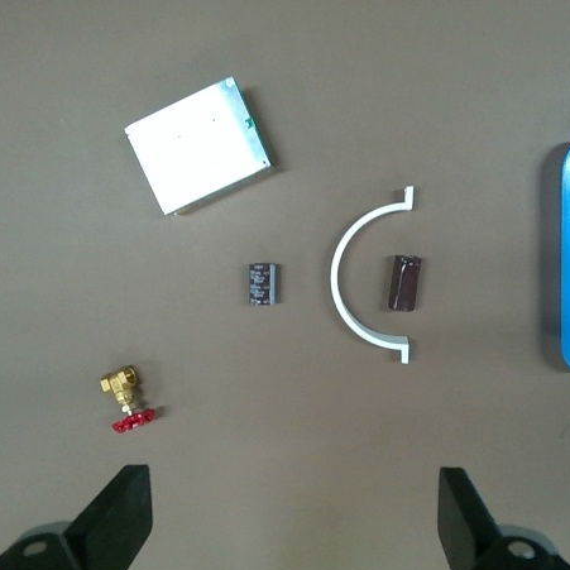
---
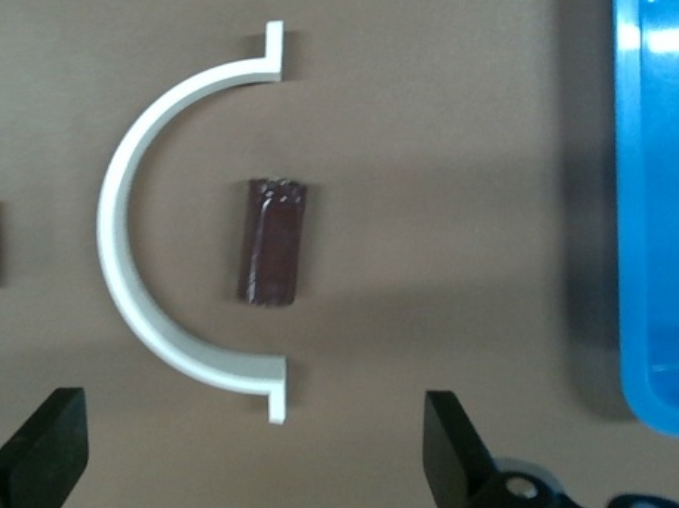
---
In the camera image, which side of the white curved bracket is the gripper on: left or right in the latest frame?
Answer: right
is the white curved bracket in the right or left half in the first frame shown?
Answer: right
